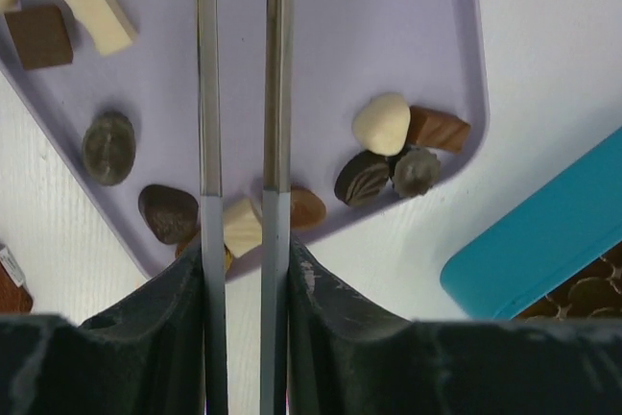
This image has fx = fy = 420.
Identify whichever of the lilac tray and the dark square at <37, 30> lies farther from the camera.
Answer: lilac tray
will need to grip the dark square at <37, 30>, how wide is it
Measure in m. Just the number.
Answer: 0.02
